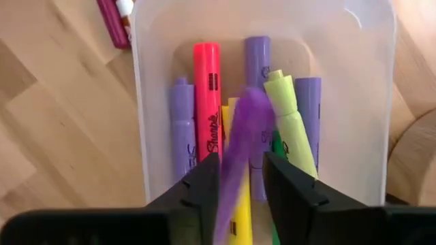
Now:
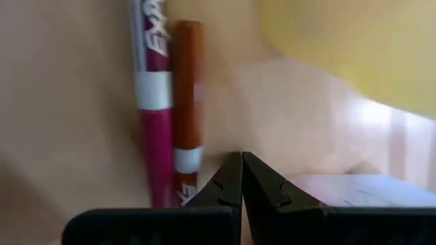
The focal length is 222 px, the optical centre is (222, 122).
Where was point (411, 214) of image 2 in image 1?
on the gripper
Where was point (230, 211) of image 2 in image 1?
on the gripper
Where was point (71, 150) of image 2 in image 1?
[12, 24]
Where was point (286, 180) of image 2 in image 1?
on the gripper
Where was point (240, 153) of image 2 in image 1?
on the gripper
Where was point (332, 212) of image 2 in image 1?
on the gripper
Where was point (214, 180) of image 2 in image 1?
on the gripper
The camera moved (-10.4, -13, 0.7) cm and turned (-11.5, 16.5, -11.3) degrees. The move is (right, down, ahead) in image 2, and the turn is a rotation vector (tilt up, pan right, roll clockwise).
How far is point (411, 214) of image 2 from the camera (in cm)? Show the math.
Match in image 1: it moves with the camera, so can't triangulate
Estimated depth ≈ 3.5 cm
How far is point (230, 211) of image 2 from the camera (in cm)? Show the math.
Match in image 1: it moves with the camera, so can't triangulate
Estimated depth ≈ 3.5 cm
